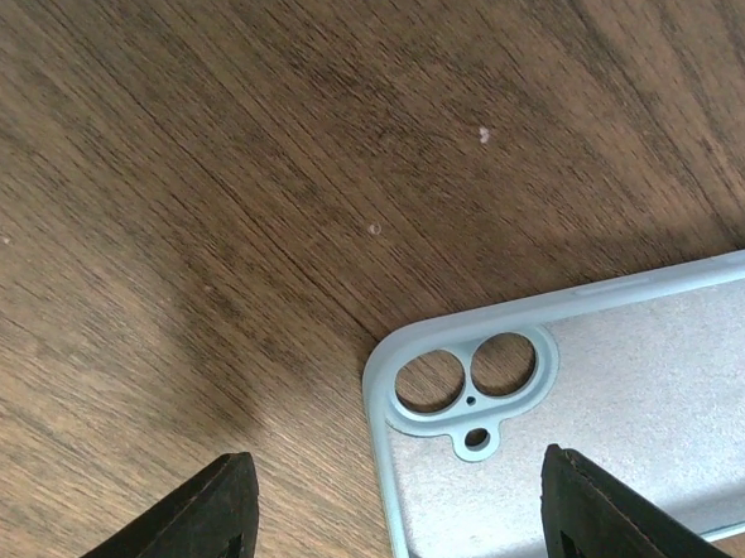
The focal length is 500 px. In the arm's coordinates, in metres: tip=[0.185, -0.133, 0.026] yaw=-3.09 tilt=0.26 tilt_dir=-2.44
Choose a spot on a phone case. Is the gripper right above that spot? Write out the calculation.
Phone case: at (664, 373)
Where the gripper would land: (382, 432)
Gap right in the picture ≈ 0.074 m
Gap up in the picture ≈ 0.005 m
Picture right, in the arm's axes = (cos(yaw), sin(yaw)) = (cos(-3.09), sin(-3.09)) = (-0.999, -0.052)
Picture up, in the arm's axes = (-sin(yaw), cos(yaw)) = (0.052, -0.999)
Move = gap right × picture right + gap up × picture up = 0.074 × (-0.999, -0.052) + 0.005 × (0.052, -0.999) = (-0.074, -0.009) m
Goal = tip + move = (0.185, -0.133) + (-0.074, -0.009) = (0.111, -0.142) m
Length of the move = √((-0.074)² + (-0.009)²) = 0.075 m
Lined up (within 0.02 m)? 0.075 ≥ 0.02, so no
